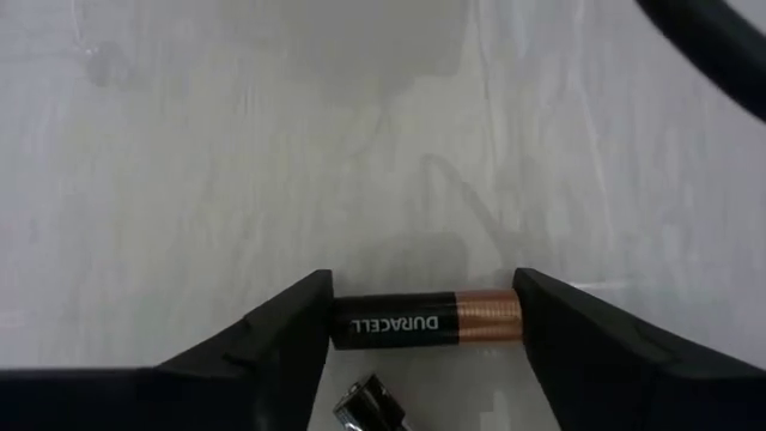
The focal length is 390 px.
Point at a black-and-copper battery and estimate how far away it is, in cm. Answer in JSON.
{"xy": [448, 317], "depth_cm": 9.5}
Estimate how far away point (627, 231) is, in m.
0.104
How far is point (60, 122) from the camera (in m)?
0.121
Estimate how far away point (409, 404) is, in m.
0.102
